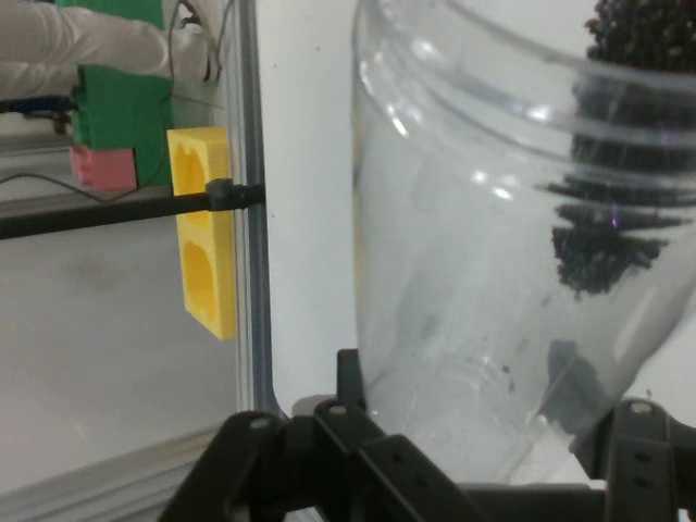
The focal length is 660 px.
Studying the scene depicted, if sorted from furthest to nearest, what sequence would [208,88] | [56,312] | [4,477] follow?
[208,88]
[56,312]
[4,477]

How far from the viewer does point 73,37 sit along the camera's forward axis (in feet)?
5.304

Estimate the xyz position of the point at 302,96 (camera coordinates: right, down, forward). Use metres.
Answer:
(-0.043, -0.155, 0.620)

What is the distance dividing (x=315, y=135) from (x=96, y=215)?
244mm

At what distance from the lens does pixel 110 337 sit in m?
1.320

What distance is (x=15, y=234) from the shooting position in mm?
630

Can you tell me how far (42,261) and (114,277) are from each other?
21.1 cm

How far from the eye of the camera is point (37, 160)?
2675mm

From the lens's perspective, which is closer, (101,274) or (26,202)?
(101,274)

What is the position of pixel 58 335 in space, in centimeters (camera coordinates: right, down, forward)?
(-57.5, 14.8, 131.7)

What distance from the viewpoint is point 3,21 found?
148.3 cm

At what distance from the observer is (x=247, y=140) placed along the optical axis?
829 millimetres

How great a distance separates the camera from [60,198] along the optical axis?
221.2 cm

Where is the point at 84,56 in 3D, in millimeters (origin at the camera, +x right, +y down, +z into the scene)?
(-663, -516, 1669)

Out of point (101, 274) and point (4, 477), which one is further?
point (101, 274)

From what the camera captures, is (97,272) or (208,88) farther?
(208,88)

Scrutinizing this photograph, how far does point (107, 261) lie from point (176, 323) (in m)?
0.394

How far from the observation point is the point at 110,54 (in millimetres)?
1715

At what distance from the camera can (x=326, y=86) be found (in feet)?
1.921

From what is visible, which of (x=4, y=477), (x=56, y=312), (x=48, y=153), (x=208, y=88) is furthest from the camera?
(x=48, y=153)

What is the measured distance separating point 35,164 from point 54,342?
1554mm

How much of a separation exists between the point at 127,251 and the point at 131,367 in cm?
58.2

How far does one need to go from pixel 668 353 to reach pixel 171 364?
1.018 meters
